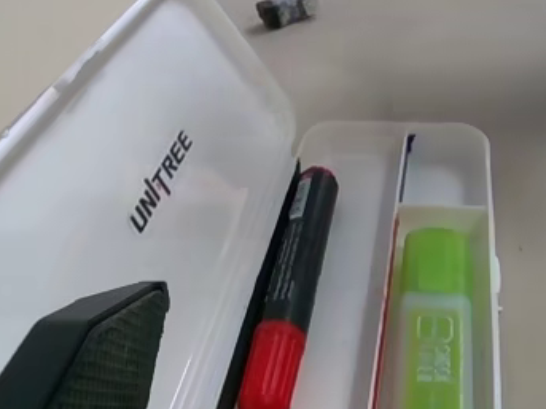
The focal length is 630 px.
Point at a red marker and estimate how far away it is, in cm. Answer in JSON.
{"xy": [287, 296], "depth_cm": 21.9}
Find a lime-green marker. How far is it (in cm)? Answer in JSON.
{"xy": [436, 362], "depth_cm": 19.9}
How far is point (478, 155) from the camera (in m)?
0.285
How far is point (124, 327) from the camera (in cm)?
8.5
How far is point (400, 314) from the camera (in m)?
0.220
